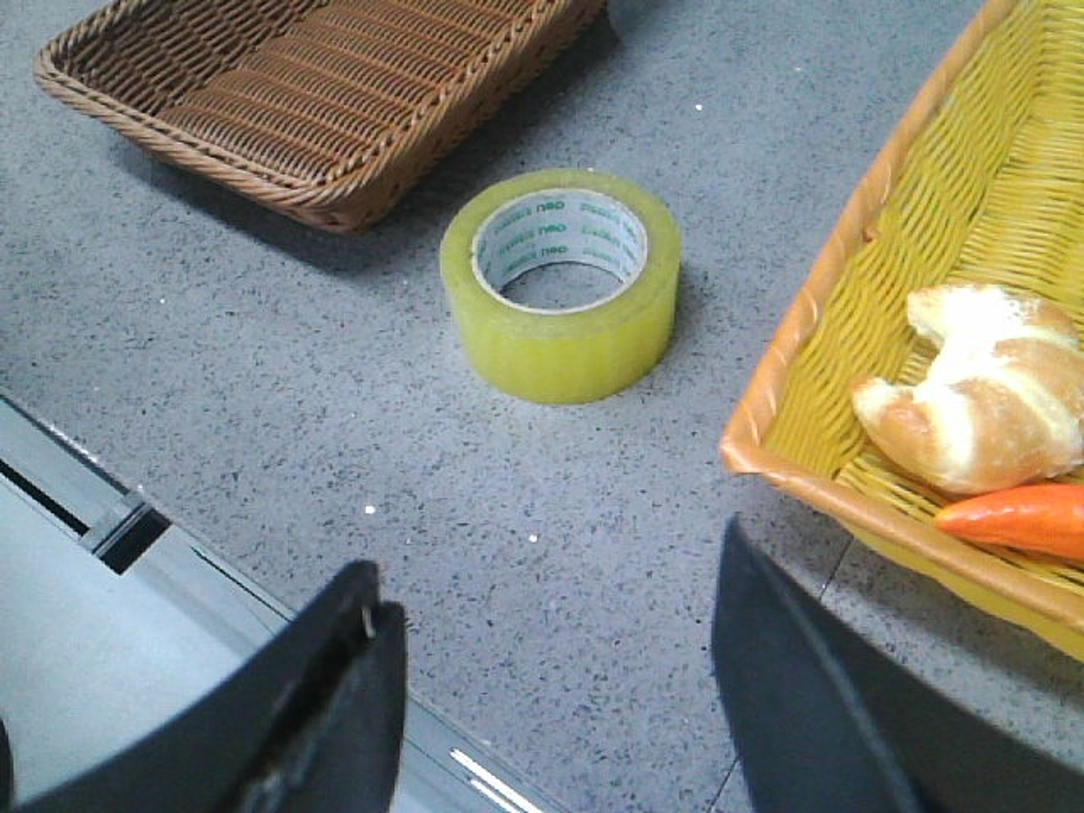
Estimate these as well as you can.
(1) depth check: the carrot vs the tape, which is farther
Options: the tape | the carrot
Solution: the tape
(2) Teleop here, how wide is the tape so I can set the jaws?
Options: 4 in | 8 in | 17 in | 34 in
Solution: 4 in
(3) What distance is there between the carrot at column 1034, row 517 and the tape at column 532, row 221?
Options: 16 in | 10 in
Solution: 10 in
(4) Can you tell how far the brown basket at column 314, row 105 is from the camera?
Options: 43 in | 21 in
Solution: 21 in
